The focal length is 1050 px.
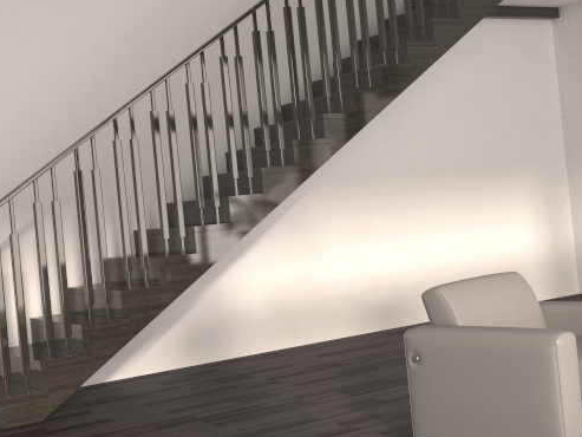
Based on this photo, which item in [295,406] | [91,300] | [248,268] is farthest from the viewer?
[248,268]

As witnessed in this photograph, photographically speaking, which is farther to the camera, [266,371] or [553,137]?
[553,137]

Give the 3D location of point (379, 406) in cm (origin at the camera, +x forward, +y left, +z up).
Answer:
(576, -49, -103)

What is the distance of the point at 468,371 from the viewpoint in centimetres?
450

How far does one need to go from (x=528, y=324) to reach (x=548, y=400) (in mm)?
859

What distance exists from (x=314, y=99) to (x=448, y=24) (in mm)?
1215

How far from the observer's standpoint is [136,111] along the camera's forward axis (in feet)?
25.5

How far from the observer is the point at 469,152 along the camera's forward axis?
9491 mm

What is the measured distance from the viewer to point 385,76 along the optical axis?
7779 mm

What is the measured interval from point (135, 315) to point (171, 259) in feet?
1.42

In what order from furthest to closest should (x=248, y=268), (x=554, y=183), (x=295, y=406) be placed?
(x=554, y=183) → (x=248, y=268) → (x=295, y=406)

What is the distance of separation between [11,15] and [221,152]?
6.16 feet

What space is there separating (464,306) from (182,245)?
257cm

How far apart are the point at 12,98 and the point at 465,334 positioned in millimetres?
4098

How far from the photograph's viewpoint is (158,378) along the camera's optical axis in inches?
296

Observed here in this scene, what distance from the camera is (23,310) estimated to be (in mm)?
6291

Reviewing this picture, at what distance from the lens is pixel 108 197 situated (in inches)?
301

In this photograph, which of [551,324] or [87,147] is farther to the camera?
[87,147]

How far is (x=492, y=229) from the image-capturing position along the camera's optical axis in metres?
9.60

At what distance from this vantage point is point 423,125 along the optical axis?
30.2 ft

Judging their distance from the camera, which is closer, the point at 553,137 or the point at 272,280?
the point at 272,280

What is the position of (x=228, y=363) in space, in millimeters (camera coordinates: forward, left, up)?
(7913, 468, -1082)

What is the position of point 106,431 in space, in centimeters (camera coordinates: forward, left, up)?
(584, 101, -117)
